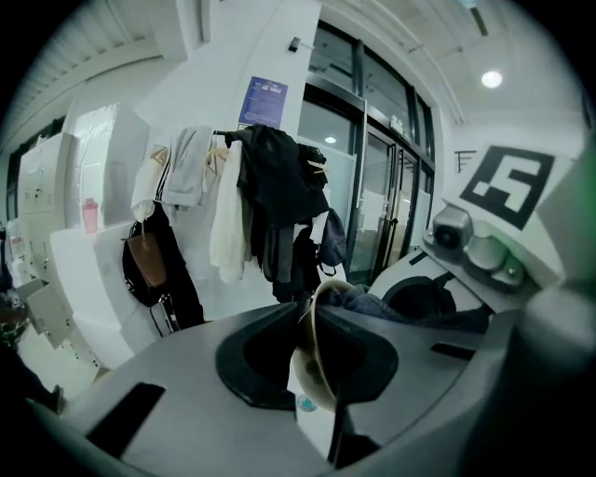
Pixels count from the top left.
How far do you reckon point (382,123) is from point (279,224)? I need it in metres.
2.31
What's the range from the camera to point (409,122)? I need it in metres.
2.08
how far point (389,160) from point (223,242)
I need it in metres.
2.57
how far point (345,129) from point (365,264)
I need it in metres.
2.03
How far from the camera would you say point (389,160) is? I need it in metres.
1.92
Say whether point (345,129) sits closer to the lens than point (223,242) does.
No.
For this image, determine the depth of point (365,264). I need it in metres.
2.11
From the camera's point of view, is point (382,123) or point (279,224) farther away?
point (382,123)
